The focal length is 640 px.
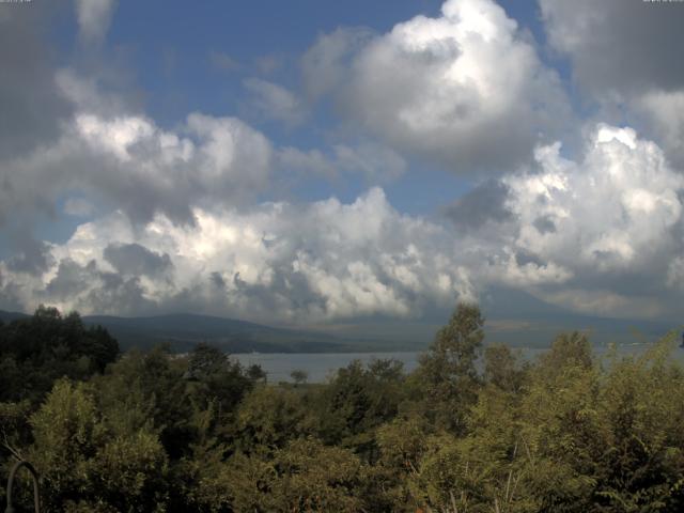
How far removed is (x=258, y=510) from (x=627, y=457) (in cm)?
1068

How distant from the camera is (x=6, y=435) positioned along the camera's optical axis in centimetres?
2556

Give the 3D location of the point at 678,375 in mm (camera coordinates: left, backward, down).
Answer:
(-9906, -18797, 3512)

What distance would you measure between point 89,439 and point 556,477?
50.2 feet

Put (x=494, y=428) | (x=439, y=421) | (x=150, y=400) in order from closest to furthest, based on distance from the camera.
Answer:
1. (x=494, y=428)
2. (x=150, y=400)
3. (x=439, y=421)

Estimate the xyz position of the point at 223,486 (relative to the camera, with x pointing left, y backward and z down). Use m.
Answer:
(4.34, -23.45, 8.47)

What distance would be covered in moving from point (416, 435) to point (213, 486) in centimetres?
771

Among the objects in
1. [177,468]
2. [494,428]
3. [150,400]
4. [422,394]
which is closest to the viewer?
[494,428]

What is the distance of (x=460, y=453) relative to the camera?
1652 cm

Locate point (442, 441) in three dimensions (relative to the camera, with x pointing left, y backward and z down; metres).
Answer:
(-3.07, -19.39, 5.64)

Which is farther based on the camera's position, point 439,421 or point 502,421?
point 439,421

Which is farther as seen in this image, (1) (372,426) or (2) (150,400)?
(1) (372,426)

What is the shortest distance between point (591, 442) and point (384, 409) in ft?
105

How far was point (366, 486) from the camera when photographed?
20.2m

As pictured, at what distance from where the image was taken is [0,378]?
37.7m

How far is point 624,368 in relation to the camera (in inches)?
601

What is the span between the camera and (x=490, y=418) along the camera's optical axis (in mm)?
20328

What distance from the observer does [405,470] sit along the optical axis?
74.3 feet

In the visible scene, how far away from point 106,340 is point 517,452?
5174cm

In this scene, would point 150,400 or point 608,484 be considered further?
point 150,400

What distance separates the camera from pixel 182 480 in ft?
77.1

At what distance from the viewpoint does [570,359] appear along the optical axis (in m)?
17.4

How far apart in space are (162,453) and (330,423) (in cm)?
2037
